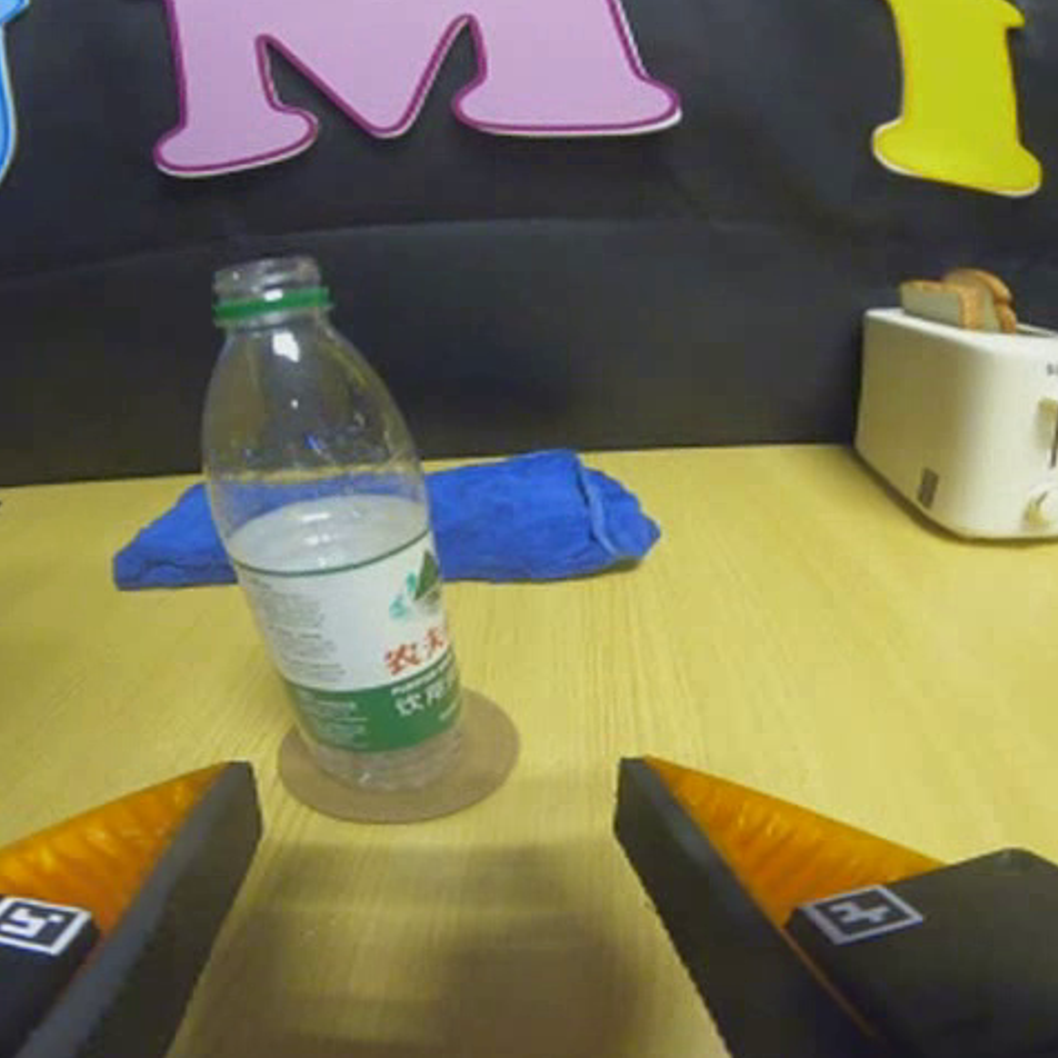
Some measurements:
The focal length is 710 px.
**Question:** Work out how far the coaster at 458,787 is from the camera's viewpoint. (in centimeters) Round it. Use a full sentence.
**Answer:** In camera coordinates, the coaster at 458,787 has a depth of 26 cm.

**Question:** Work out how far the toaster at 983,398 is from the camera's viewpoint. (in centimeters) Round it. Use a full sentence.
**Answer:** In camera coordinates, the toaster at 983,398 has a depth of 32 cm.

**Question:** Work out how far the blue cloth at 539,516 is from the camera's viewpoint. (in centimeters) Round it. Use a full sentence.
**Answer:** In camera coordinates, the blue cloth at 539,516 has a depth of 45 cm.

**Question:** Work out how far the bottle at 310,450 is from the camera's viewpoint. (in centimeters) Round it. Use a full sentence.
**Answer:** In camera coordinates, the bottle at 310,450 has a depth of 19 cm.

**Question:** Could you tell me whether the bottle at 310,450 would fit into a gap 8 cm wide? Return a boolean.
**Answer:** True

